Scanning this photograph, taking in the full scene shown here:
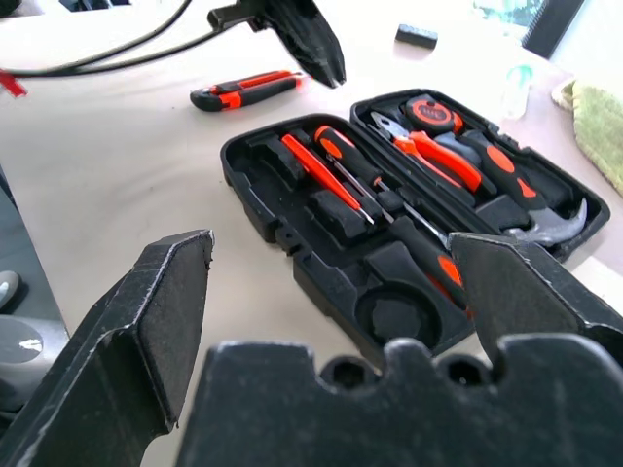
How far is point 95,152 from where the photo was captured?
0.342m

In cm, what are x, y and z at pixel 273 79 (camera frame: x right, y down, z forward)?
(-3.8, -17.5, 43.7)

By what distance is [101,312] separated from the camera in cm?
6.0

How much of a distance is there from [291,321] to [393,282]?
0.076 metres

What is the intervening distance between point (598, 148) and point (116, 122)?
1.670 ft

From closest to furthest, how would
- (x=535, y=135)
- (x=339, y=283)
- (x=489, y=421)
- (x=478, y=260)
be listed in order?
(x=489, y=421)
(x=478, y=260)
(x=339, y=283)
(x=535, y=135)

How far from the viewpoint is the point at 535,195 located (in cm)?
34.4

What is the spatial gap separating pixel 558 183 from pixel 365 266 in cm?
22.9

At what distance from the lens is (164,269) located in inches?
2.75

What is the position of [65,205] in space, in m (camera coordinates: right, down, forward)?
(-0.189, -0.021, 0.299)

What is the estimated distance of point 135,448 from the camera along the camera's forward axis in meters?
0.062

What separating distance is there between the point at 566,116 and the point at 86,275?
0.566 m

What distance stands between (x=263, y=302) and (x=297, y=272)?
3.1cm

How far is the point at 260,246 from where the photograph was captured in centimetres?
29.3

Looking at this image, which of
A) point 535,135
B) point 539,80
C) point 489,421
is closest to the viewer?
point 489,421

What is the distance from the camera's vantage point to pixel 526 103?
1.610 feet

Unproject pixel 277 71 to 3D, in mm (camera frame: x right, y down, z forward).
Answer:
(-33, -187, 445)

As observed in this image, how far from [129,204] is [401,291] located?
0.723ft

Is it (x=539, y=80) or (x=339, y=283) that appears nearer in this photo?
(x=339, y=283)

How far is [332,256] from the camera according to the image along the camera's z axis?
0.949 feet

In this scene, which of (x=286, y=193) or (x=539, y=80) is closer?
(x=286, y=193)

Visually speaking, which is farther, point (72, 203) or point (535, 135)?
point (535, 135)

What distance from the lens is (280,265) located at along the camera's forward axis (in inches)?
11.20
